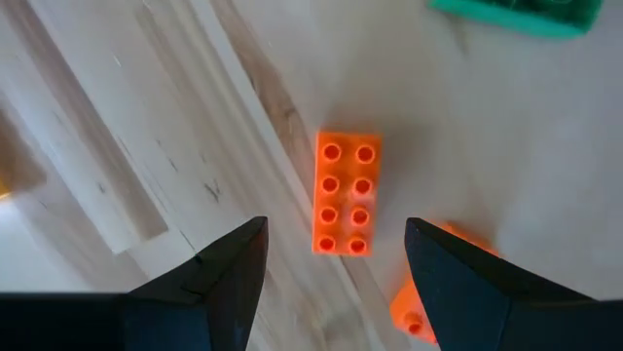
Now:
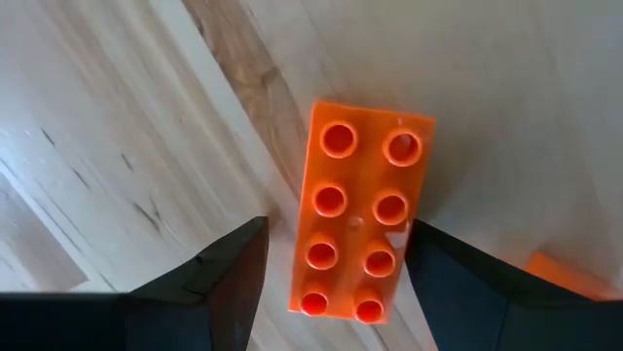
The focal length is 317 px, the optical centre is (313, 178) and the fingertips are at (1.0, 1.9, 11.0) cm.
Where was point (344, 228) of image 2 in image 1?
[339, 199]
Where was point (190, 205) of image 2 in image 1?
[238, 185]
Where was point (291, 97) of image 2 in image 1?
[302, 123]
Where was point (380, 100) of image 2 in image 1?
[352, 128]
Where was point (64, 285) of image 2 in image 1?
[154, 231]
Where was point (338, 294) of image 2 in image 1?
[339, 238]
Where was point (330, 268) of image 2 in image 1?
[334, 223]
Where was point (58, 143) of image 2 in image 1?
[164, 144]
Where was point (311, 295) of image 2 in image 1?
[325, 240]
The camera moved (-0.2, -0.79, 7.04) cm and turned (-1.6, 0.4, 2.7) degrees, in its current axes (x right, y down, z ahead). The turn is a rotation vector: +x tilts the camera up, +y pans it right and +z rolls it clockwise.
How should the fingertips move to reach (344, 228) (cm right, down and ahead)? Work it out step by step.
In image 1: (339, 199)
Lens distortion: small
Corrected for the turn = (339, 199) rotated by (1.6, -0.4, -2.7) degrees = (337, 189)
Disparity in y = 189 - 228 = -39 px
Pixels from centre = 189 - 178 = 11 px
Depth = (focal length × move down - pixels from centre × move ahead) / disparity = (317 × (-0.79) - 11 × 7.04) / (-39) = (-250.43 - 77.44) / (-39) = -327.87 / (-39) = 8.4 cm
Right of the camera = (x - centre x) × depth / focal length = (344 - 313) × 8.4 / 317 = 0.8 cm
Down from the camera = (y - centre y) × depth / focal length = (228 - 178) × 8.4 / 317 = 1.3 cm
Offset = (right, down, depth) - fingertips = (0.8, 1.3, 8.4) - (1.0, 1.9, 11.0) = (-0.2, -0.6, -2.6) cm
Would closing now pinch that exact spot? maybe
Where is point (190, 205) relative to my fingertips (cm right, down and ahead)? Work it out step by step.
In image 1: (238, 185)
Lens distortion: small
Corrected for the turn = (238, 185) rotated by (1.6, -0.4, -2.7) degrees = (236, 180)
Disparity in x = 236 - 190 = 46 px
Pixels from centre = 236 - 313 = -77 px
Depth = (focal length × move right - pixels from centre × move ahead) / disparity = (317 × (-0.2) - (-77) × 7.04) / 46 = (-63.4 - (-542.08)) / 46 = 478.68 / 46 = 10.4 cm
Right of the camera = (x - centre x) × depth / focal length = (190 - 313) × 10.4 / 317 = -4.0 cm
Down from the camera = (y - centre y) × depth / focal length = (205 - 178) × 10.4 / 317 = 0.9 cm
Offset = (right, down, depth) - fingertips = (-4.0, 0.9, 10.4) - (1.0, 1.9, 11.0) = (-5.0, -1.0, -0.6) cm
Would closing now pinch that exact spot? no
